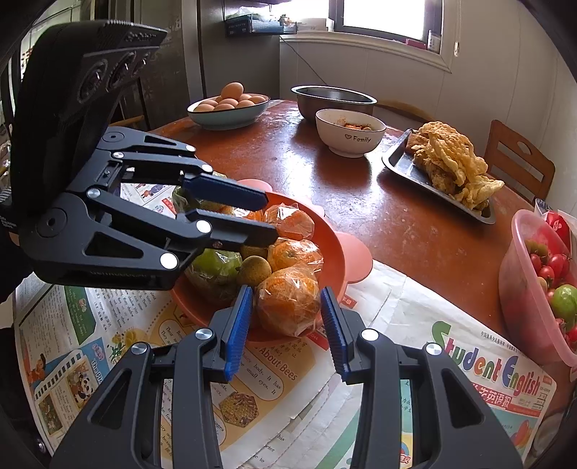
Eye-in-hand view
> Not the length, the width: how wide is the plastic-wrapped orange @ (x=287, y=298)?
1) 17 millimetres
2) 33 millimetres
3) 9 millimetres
2) 33 millimetres
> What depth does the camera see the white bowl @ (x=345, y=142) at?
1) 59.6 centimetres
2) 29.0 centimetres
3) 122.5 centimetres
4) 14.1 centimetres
2) 29.0 centimetres
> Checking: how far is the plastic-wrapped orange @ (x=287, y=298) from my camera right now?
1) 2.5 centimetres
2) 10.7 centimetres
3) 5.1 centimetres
2) 10.7 centimetres
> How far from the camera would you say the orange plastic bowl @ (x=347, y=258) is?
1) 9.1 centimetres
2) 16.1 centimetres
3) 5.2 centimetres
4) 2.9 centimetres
2) 16.1 centimetres
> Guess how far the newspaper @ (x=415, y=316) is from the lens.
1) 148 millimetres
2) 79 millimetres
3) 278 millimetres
1) 148 millimetres
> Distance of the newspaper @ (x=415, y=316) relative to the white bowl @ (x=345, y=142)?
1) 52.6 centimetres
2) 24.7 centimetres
2) 24.7 centimetres
